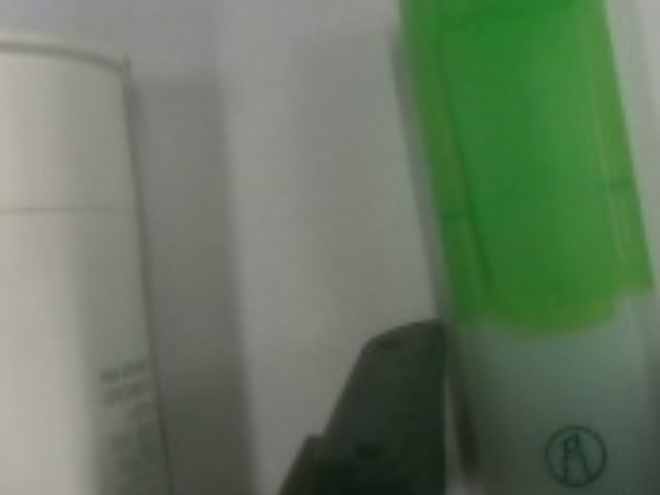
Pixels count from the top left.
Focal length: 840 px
Input: Tell me if the bright green cap near (531, 151) is beyond 0.17 m from the camera.
Output: no
Input: From where this photo was taken, how far away is the white plastic cylindrical tube near (40, 331)? (in meters) Number only.
Output: 0.096
Input: Pick the nearer of pixel (44, 393) and pixel (178, 94).
Output: pixel (44, 393)
Input: Pixel (24, 47) closer than pixel (381, 427)?
Output: no
Input: Between pixel (44, 393) and the bright green cap near (531, 151), how far is it? (in meters) Number only.
Output: 0.060
